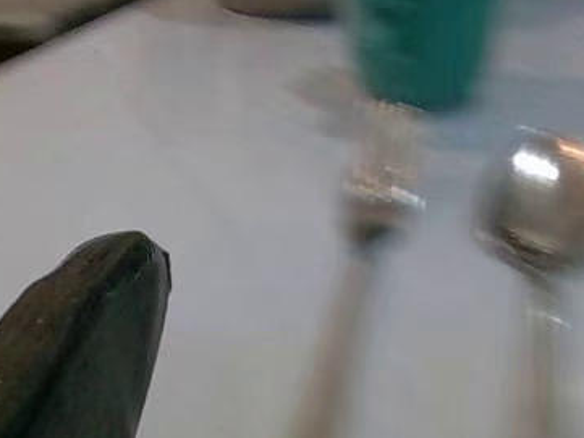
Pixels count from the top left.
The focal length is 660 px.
Tell me which of the surface at (510, 231) and the surface at (478, 96) is more distant from the lens.
The surface at (478, 96)
Camera-to-surface at (29, 191) range? A rough figure will do.
About 28 cm
I'd like the distance from the camera to the surface at (426, 328). A rough figure will do.
About 19 cm
Estimate the distance between the camera and the surface at (332, 382). A rough figure will do.
About 17 cm
Distance of the surface at (164, 147) from the lens? A rough figure will do.
About 31 cm
From this vantage point, how far off is the surface at (290, 89)? A rough figure will do.
About 37 cm
